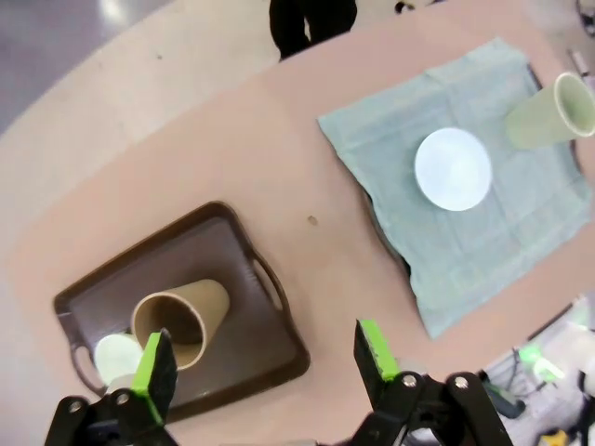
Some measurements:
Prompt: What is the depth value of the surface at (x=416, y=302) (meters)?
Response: 0.481 m

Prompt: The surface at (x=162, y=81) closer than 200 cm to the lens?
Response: Yep

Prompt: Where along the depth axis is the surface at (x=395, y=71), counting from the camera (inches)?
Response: 18.6 in

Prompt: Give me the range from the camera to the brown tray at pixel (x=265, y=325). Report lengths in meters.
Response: 0.492 m

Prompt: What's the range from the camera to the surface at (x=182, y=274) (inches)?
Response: 19.6 in

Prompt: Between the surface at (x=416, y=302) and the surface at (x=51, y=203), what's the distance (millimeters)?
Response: 1772 mm

